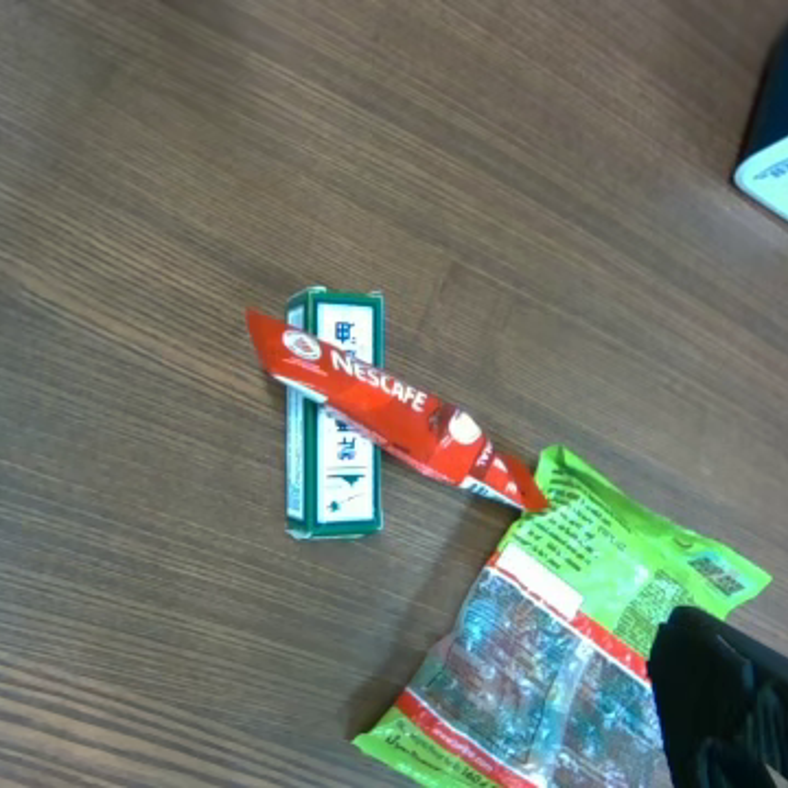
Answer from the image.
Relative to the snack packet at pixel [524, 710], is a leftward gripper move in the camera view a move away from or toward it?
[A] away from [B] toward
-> A
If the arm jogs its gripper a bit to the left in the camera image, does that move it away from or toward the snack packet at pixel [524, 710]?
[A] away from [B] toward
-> A
